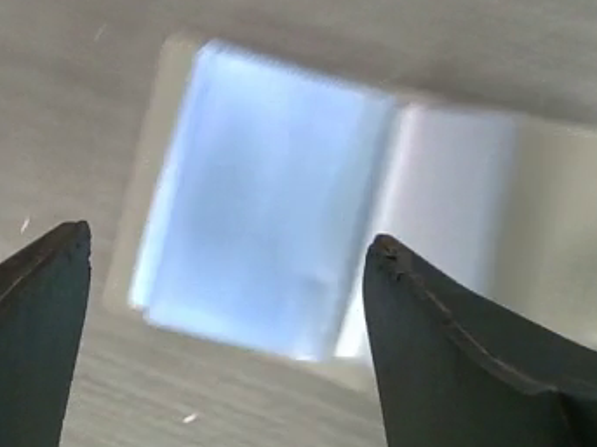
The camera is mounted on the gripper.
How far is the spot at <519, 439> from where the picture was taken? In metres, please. Roughly 0.072 m from the viewpoint.
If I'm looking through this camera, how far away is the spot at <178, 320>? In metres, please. Close to 0.242 m.
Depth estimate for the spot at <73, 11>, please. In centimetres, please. Maybe 24.1 cm.
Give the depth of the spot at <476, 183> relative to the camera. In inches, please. 9.4 in.
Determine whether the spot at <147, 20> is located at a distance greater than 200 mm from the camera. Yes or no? yes
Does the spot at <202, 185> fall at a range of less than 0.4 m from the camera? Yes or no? yes
